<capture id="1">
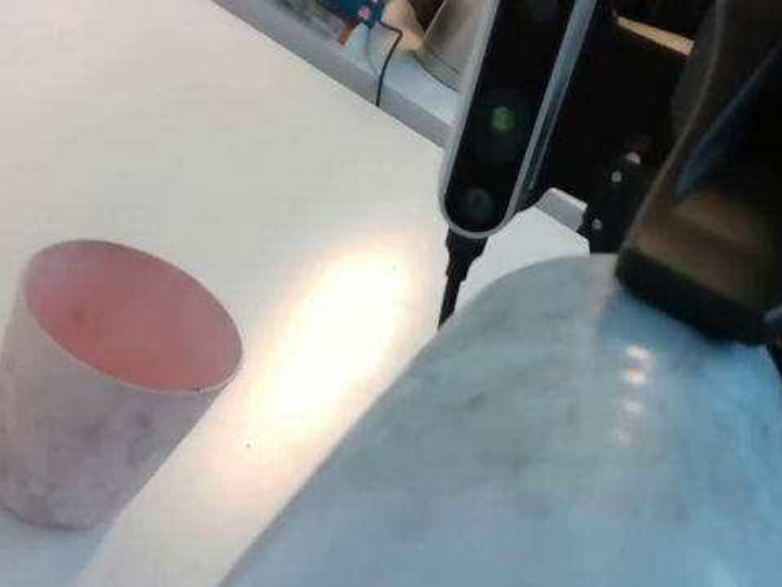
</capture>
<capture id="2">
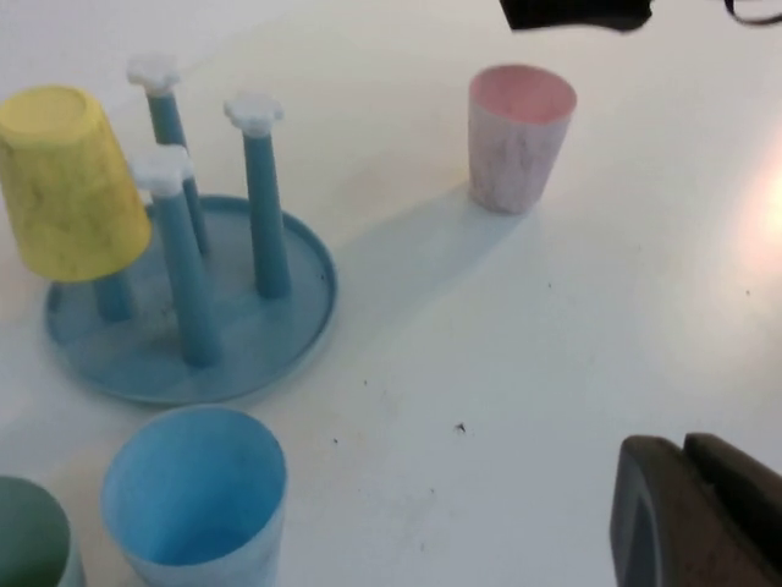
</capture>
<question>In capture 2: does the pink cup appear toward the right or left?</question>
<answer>right</answer>
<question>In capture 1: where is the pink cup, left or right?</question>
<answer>left</answer>
